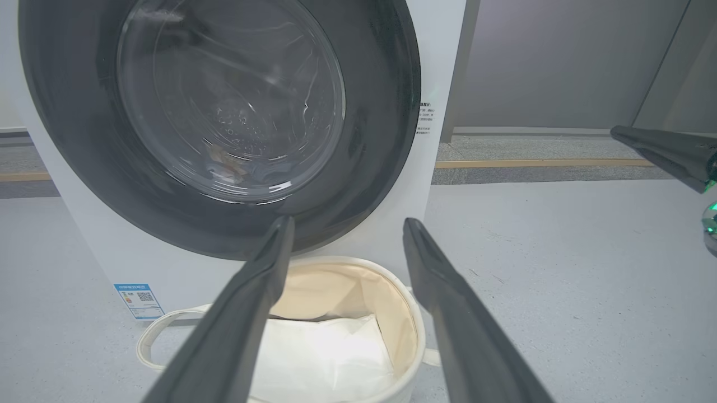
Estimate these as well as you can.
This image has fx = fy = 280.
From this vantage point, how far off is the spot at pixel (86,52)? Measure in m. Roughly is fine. Roughly 0.31 m.
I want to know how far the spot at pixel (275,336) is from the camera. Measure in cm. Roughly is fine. Roughly 49 cm.
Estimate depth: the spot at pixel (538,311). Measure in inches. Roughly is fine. Roughly 28 in.
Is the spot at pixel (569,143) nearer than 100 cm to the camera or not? No.
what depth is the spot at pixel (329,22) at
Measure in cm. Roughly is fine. Roughly 32 cm.
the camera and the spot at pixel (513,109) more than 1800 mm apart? No.
